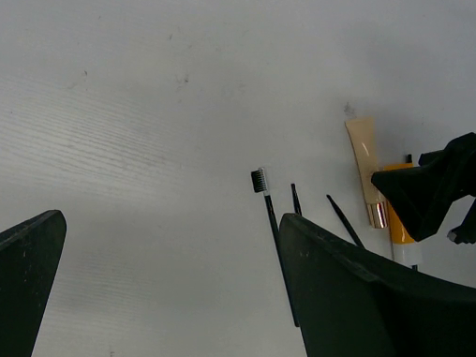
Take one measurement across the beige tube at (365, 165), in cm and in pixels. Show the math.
True size ≈ 12.4 cm
Edge pixels: (359, 118), (374, 227)
Size in the image = √((374 - 359)² + (227 - 118)²) = 110 px
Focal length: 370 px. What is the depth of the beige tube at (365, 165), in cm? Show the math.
Distance = focal length · true size / size in the image = 370 · 12.4 / 110 = 41.7 cm
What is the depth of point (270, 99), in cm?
38.1
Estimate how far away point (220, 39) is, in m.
0.366
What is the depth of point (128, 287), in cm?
33.8
